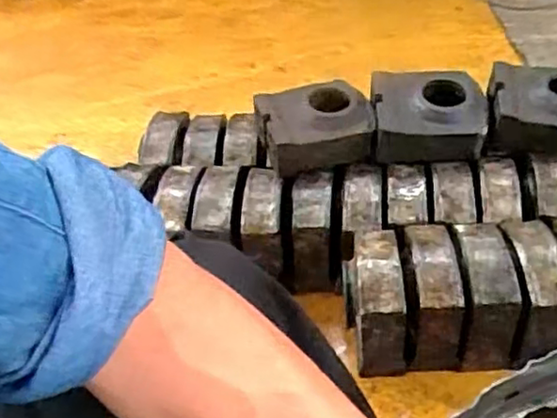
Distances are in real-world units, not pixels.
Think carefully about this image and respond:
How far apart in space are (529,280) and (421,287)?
0.15 meters

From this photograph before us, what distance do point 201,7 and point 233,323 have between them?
1.90 meters

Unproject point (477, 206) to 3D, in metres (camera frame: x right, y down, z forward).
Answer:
(0.326, -0.004, 1.044)

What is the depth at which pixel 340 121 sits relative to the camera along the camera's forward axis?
1.07 m

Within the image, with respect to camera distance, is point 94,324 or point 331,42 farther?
point 331,42

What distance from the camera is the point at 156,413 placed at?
0.35 metres

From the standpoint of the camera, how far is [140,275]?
1.065 ft

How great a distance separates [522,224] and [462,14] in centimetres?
108.6

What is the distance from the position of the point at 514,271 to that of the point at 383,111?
0.35 metres

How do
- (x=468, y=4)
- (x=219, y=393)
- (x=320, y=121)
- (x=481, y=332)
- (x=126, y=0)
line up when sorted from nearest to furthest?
1. (x=219, y=393)
2. (x=481, y=332)
3. (x=320, y=121)
4. (x=468, y=4)
5. (x=126, y=0)

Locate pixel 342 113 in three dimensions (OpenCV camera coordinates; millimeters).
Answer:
(108, -162, 1084)

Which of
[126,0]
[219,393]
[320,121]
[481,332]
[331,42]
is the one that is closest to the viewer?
[219,393]

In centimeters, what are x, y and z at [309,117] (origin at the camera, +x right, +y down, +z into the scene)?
(5.2, -15.5, 108.3)

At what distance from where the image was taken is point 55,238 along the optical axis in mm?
301

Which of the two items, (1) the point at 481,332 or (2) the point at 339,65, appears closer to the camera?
(1) the point at 481,332

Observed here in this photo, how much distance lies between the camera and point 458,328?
3.010ft

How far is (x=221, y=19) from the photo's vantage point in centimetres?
204.2

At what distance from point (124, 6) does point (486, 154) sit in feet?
4.76

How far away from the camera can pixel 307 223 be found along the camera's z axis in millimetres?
1038

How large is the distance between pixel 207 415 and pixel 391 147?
0.80 m

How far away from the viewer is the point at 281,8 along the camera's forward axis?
1.99 meters

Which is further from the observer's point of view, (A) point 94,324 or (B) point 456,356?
(B) point 456,356

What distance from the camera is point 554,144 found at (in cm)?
104.8
